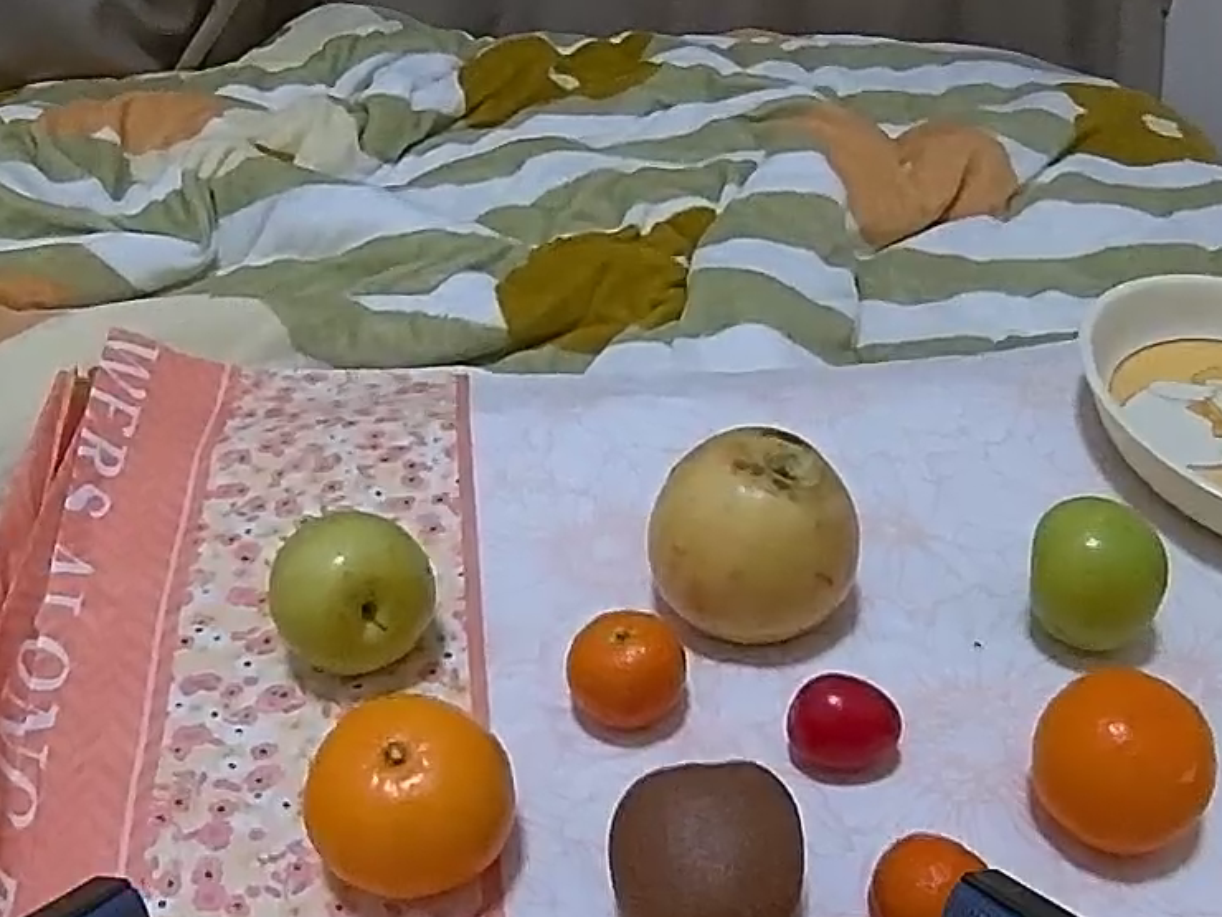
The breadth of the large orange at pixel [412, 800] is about 5.7 centimeters.
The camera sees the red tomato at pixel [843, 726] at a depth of 36.0 centimeters.
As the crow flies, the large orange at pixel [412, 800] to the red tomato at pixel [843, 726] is 13.0 centimeters.
